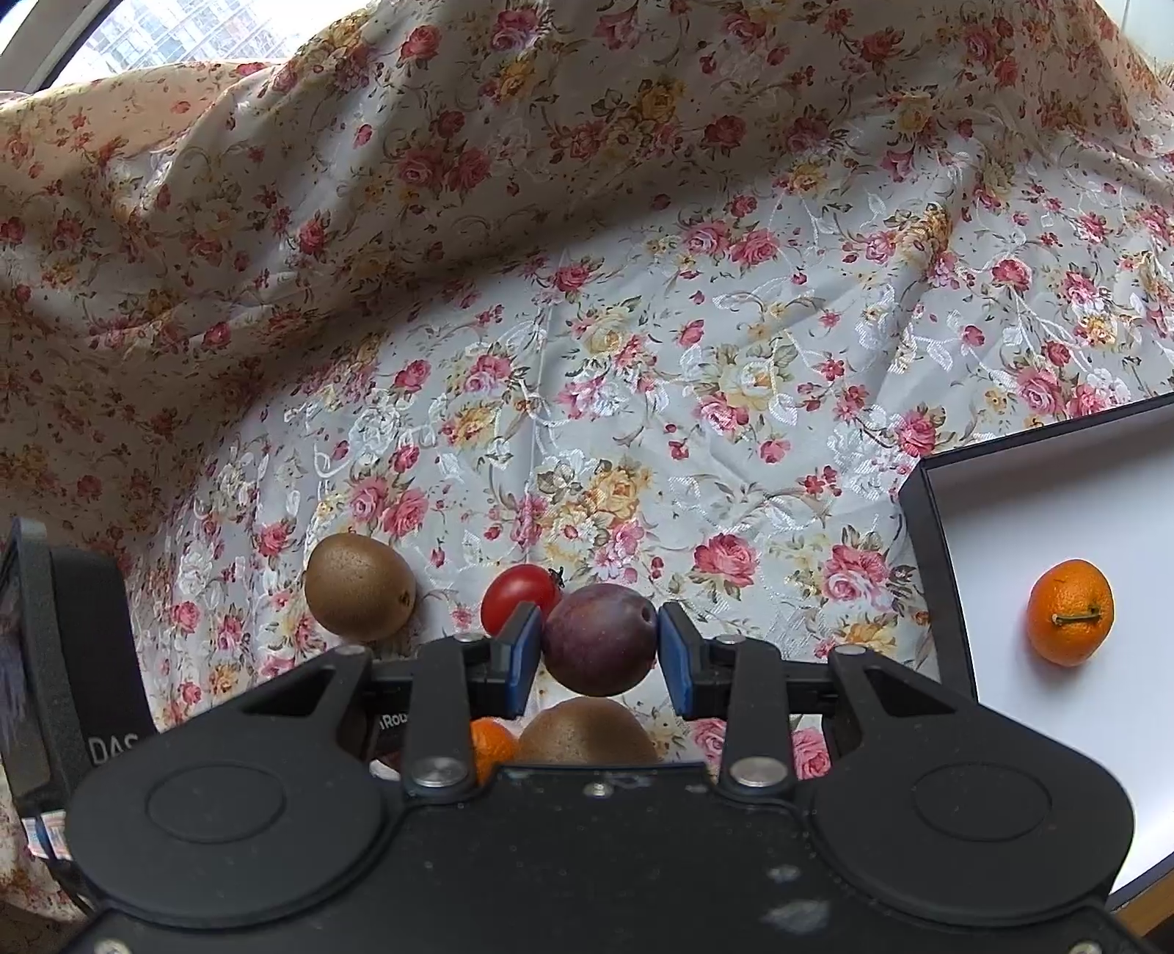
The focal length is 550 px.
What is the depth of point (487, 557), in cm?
26.0
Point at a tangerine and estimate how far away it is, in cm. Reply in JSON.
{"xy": [495, 746], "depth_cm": 20.2}
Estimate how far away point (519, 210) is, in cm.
31.6
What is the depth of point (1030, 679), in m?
0.171
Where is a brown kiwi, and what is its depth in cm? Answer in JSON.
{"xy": [360, 588], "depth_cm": 23.2}
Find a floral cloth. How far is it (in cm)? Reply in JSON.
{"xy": [637, 293], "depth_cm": 29.3}
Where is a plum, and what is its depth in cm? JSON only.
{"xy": [601, 634], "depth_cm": 12.3}
